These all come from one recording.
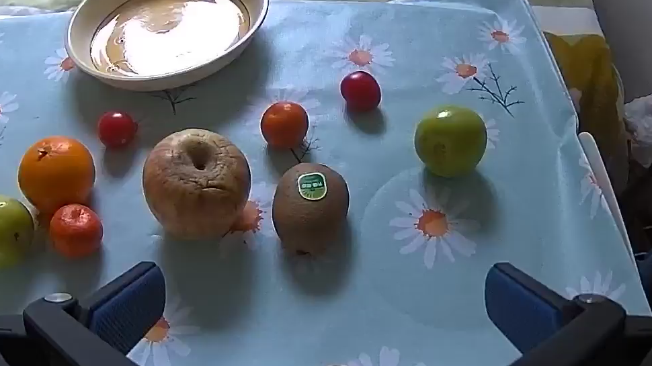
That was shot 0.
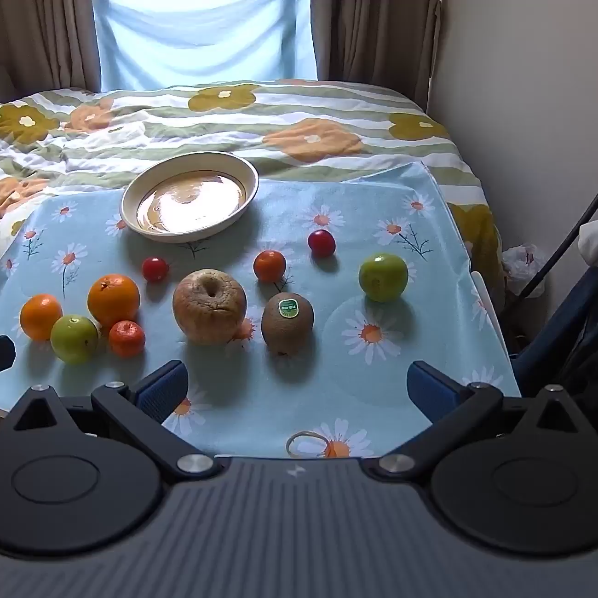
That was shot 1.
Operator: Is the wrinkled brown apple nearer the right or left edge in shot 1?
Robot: left
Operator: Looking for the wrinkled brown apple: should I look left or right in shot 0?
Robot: left
